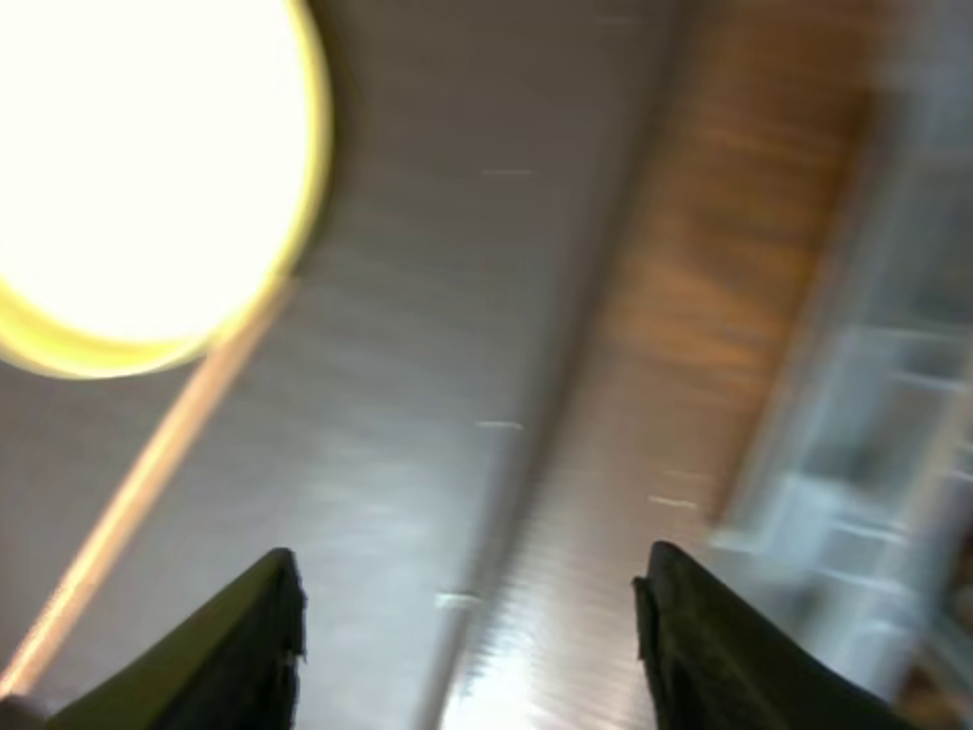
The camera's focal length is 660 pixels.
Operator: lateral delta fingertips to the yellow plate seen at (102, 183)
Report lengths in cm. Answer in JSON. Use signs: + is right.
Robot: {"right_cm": -15.2}
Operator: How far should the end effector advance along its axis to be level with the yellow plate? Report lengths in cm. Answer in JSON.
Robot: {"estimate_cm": 20.9}
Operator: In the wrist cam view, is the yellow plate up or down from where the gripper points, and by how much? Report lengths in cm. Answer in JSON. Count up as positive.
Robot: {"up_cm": 2.5}
